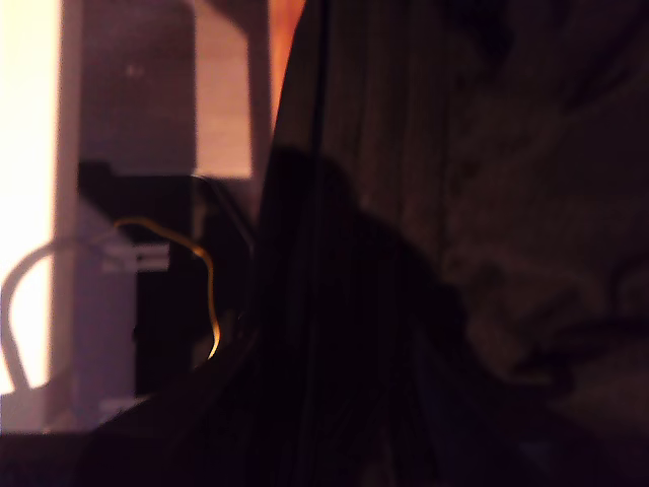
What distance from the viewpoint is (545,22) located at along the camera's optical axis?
210mm

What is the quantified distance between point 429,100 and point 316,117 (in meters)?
0.051

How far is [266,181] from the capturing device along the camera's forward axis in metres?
0.187

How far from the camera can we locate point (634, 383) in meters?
0.193

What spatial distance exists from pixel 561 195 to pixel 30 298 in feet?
0.714

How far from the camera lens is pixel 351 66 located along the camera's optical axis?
197mm

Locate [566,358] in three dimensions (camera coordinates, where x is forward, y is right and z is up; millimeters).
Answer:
(196, 99, -49)

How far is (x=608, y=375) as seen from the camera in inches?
7.62

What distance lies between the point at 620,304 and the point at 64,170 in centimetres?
23.1

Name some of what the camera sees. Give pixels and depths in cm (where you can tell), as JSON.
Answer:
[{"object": "shorts", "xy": [487, 203], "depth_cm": 20.4}, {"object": "yellow wire", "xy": [211, 284]}]

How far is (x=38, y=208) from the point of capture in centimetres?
16.8

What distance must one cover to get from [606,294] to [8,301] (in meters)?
0.236

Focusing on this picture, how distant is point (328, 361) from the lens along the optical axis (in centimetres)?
17.5

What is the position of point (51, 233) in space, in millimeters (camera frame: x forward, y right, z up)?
(169, -102, 3)

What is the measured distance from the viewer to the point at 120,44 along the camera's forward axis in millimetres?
186
